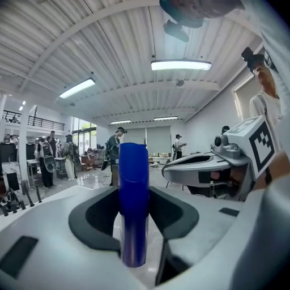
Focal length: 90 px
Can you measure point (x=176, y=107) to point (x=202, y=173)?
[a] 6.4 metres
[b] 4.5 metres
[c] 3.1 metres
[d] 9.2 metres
[b]
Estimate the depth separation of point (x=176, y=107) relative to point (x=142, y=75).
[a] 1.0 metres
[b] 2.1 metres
[b]
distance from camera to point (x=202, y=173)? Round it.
0.1 metres
